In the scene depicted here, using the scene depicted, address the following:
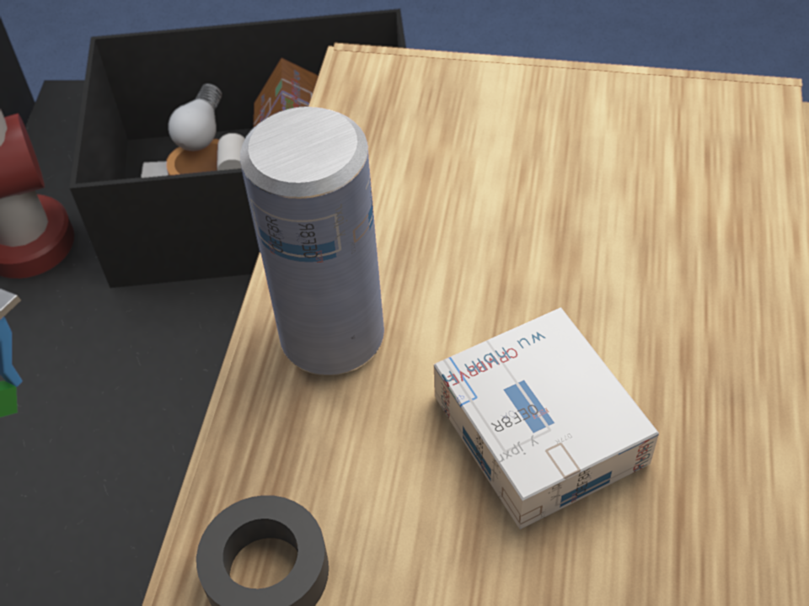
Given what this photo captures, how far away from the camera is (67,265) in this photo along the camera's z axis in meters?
1.309

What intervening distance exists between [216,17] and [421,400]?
263.8 cm

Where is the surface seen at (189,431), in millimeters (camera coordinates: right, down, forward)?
(-231, 138, 1155)

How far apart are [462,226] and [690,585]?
0.228 m

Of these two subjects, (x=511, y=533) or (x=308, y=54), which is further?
(x=308, y=54)

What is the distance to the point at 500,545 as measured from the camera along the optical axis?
473mm

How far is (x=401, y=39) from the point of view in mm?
1284

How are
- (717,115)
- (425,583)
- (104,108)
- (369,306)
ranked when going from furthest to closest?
1. (104,108)
2. (717,115)
3. (369,306)
4. (425,583)

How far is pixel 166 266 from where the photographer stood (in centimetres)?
126.3

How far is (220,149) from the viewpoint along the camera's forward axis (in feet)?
4.074

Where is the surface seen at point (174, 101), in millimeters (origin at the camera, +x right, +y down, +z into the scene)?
(-299, -262, 1395)

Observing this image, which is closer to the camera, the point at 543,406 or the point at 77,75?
the point at 543,406

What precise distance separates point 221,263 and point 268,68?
0.902ft

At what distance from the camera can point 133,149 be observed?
1.428m

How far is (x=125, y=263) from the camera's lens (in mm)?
1253

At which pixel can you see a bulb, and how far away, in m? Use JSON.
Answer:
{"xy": [195, 120], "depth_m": 1.251}

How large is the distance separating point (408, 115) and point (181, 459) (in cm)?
60.7

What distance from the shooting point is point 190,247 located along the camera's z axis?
1.242m
